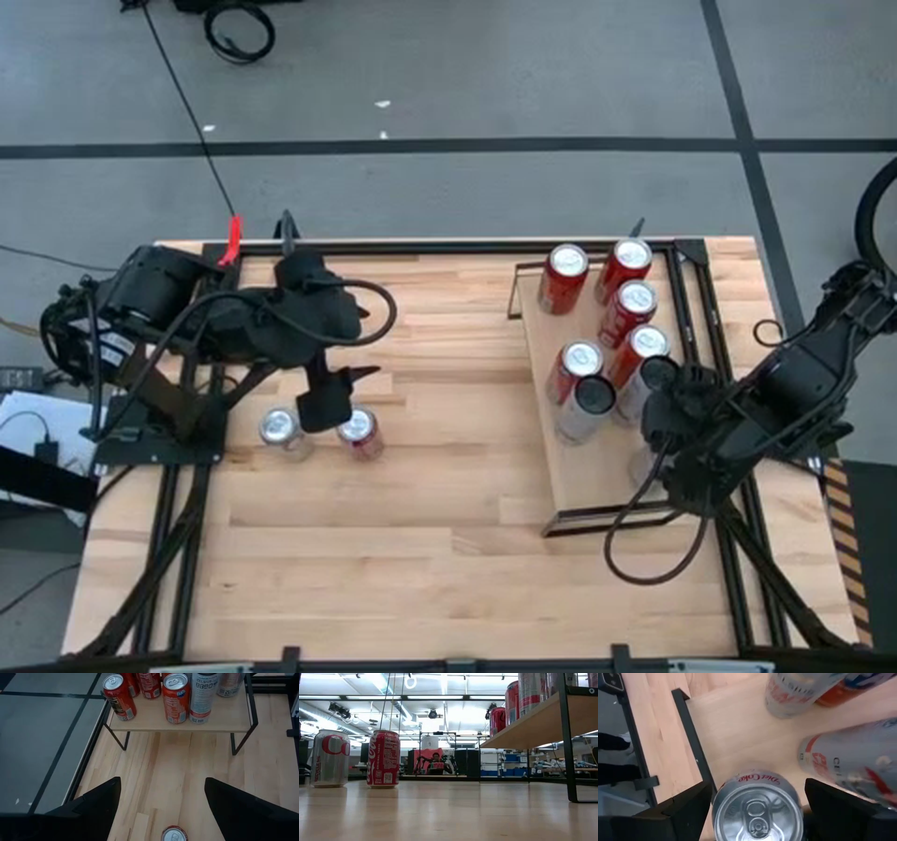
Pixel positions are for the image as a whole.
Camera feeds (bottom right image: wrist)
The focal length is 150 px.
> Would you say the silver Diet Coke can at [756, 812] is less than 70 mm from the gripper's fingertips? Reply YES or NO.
YES
